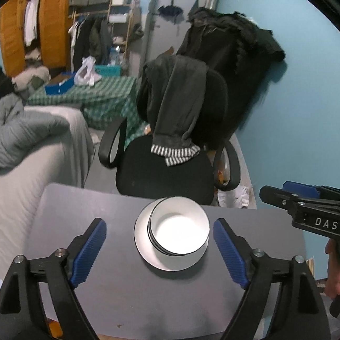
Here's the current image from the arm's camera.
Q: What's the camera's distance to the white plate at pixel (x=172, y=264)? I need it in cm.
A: 29.5 centimetres
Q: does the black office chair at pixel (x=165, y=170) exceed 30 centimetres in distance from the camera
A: yes
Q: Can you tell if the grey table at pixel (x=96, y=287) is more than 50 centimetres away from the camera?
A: no
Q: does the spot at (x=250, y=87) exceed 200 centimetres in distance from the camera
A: no
